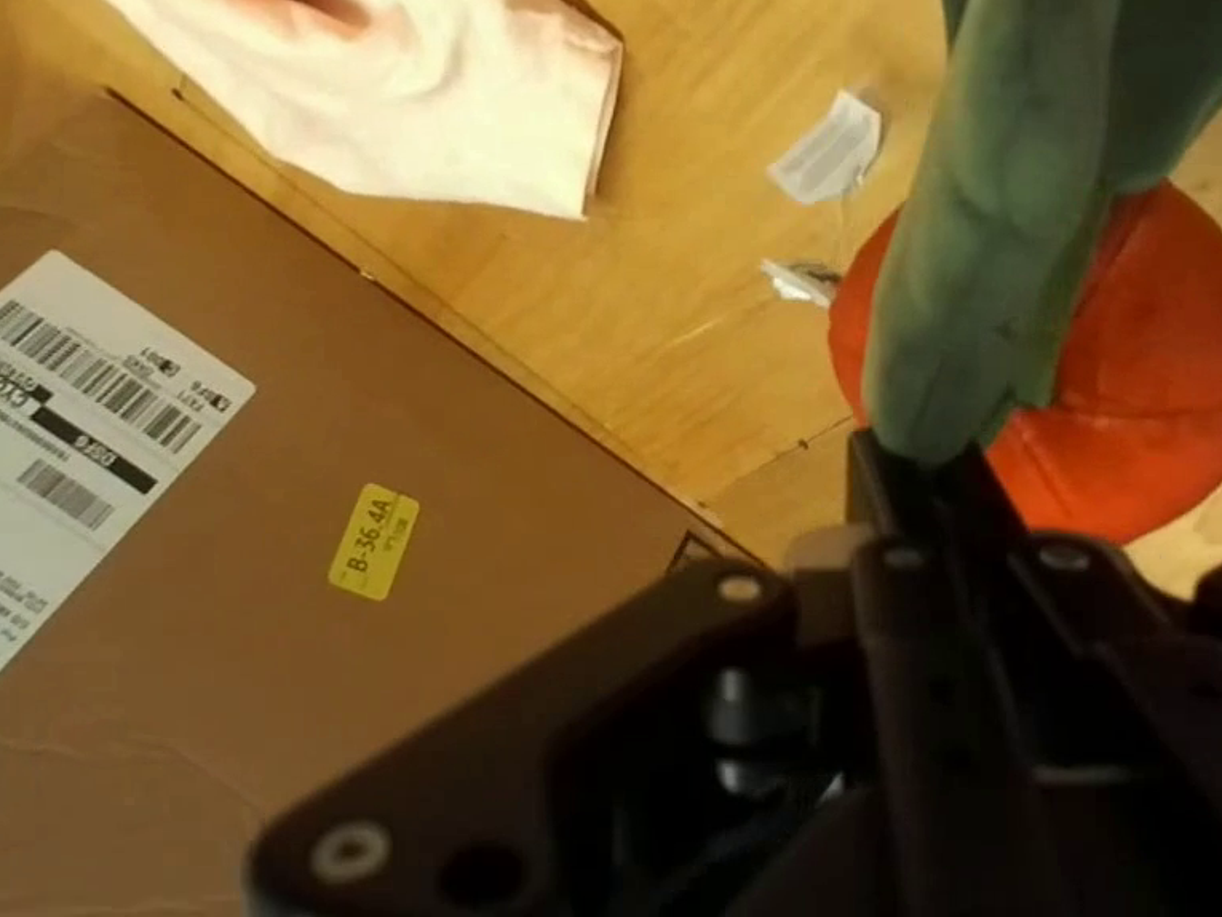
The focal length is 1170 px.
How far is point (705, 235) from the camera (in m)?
0.448
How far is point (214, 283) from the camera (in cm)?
51.7
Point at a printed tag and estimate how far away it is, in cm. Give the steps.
Location: (384, 515)
Edges: (355, 591), (394, 494)
Size in the image = √((394 − 355)² + (591 − 494)²) = 105 px
Actual size ≈ 4.5 cm
Distance = focal length × actual size / size in the image = 1170 × 4.5 / 105 = 50.1 cm
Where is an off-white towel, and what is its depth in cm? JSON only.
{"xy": [412, 72], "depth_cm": 39.0}
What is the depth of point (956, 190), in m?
0.142
